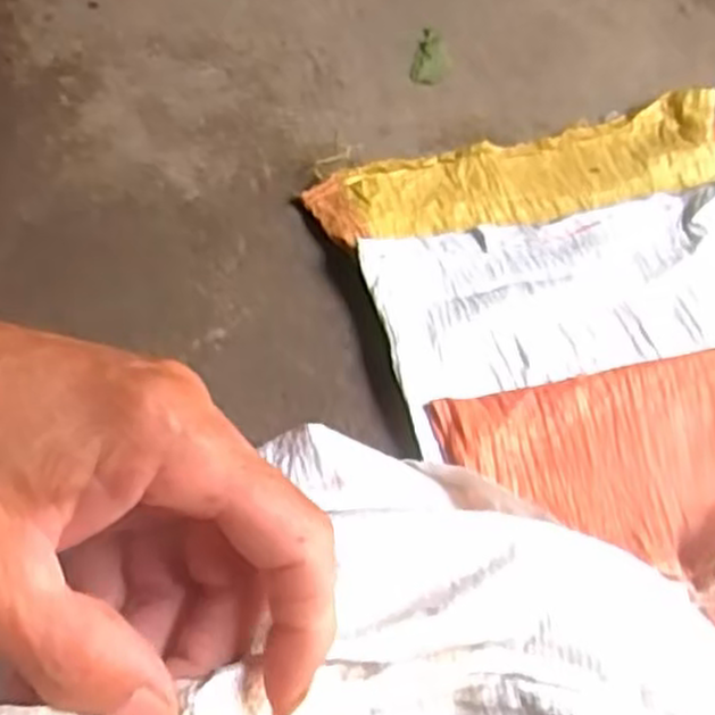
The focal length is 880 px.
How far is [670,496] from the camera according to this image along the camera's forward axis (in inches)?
29.84

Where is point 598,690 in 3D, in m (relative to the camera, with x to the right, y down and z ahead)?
(0.086, 0.120, 0.322)

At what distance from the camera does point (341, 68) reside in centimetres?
105.7

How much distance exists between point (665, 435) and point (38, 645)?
68.1cm

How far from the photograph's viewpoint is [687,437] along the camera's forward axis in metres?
0.785

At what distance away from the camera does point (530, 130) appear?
1.008 metres

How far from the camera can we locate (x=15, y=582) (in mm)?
190

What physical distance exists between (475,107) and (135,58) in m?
0.408

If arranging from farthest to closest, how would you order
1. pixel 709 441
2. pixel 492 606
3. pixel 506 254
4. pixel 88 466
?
pixel 506 254, pixel 709 441, pixel 492 606, pixel 88 466

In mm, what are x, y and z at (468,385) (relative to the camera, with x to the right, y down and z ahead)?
(99, 26, 798)

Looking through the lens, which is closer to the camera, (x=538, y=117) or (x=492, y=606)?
(x=492, y=606)

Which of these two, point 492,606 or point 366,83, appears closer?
point 492,606

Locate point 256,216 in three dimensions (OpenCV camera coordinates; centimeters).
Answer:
(-10.7, -14.7, 92.3)

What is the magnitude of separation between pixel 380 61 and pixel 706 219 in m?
0.415

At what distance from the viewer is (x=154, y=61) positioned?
1.055m

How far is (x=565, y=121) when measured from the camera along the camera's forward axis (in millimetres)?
1017

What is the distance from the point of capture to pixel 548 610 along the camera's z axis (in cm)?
30.7

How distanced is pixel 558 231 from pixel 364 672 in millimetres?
721

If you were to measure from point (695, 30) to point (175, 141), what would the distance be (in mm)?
652

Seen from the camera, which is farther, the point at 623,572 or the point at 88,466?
the point at 623,572

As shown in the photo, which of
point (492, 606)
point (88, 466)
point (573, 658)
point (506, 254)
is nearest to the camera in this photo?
point (88, 466)

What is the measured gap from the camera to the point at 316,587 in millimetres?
214

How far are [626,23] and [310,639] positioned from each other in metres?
1.081
